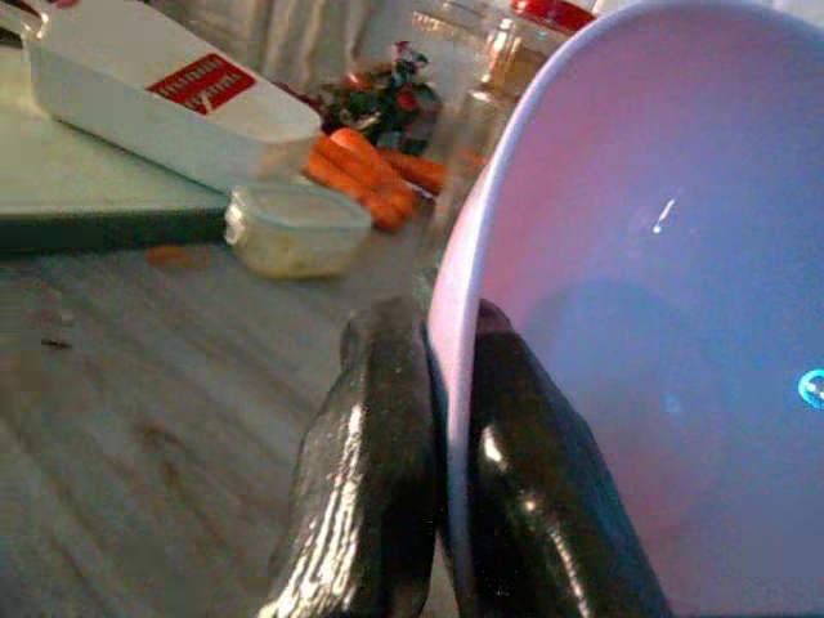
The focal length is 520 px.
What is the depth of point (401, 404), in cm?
6.1
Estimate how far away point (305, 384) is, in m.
0.252
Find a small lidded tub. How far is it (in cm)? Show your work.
Pixel: (296, 229)
Opposite edges: (225, 231), (370, 231)
Size in pixels = 370 - 225 = 145 px
Actual size ≈ 9.0 cm
Distance from the camera = focal length · actual size / size in pixels = 520 · 9.0 / 145 = 32.3 cm
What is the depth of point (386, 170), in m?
0.493
